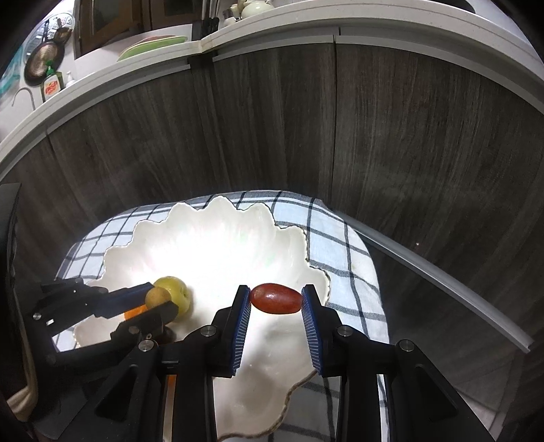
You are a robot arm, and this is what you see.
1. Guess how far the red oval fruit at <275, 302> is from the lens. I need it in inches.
4.3 in
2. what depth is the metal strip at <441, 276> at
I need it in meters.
0.275 m
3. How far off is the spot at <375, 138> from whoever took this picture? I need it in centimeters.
26.8 cm
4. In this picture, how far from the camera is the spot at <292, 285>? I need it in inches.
8.1 in
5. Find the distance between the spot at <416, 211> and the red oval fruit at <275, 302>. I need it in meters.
0.283 m
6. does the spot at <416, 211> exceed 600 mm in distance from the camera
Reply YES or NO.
NO
